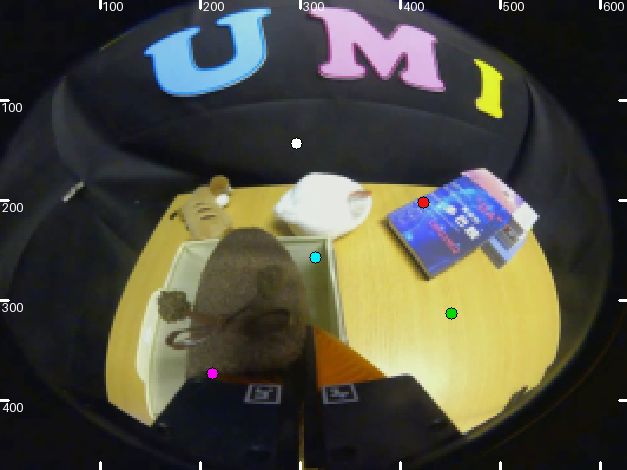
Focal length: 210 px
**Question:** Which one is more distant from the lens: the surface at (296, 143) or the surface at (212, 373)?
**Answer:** the surface at (296, 143)

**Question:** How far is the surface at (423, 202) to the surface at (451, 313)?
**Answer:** 26.8 cm

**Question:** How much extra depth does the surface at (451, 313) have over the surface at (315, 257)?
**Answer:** 6.1 cm

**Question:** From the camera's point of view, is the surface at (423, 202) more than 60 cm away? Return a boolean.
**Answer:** false

